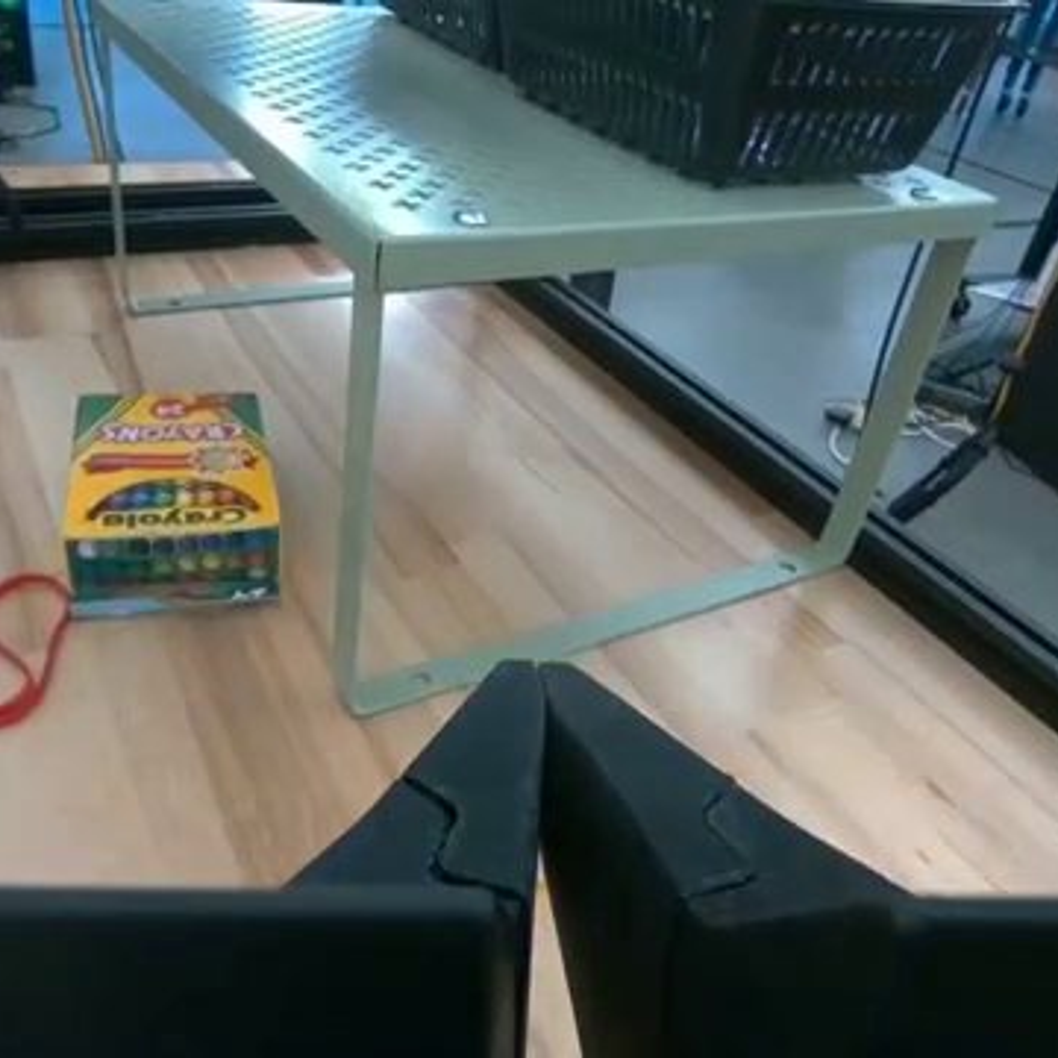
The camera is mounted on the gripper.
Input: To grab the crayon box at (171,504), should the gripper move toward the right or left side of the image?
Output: Left
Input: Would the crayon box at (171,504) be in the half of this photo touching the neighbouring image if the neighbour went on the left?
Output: Yes
